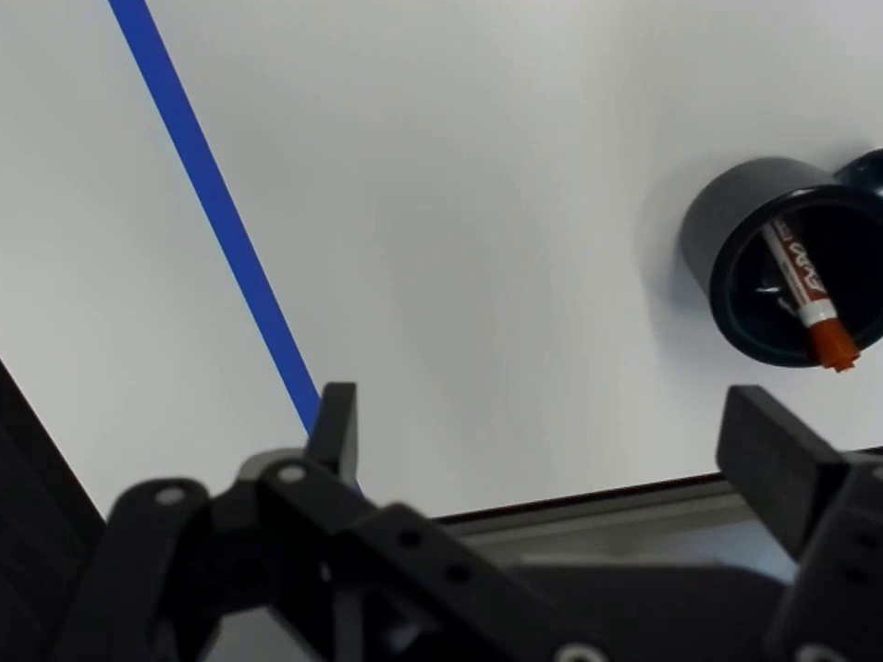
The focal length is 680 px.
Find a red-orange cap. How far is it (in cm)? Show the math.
Position in the image: (835, 350)
Edge pixels: (818, 322), (846, 369)
Size in the image = √((846 − 818)² + (369 − 322)²) = 55 px
Real size ≈ 2.7 cm
Distance from the camera = focal length × real size / size in the image = 680 × 2.7 / 55 = 33.4 cm
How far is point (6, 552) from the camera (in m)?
1.904
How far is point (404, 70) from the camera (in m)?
0.420
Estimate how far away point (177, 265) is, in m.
0.506
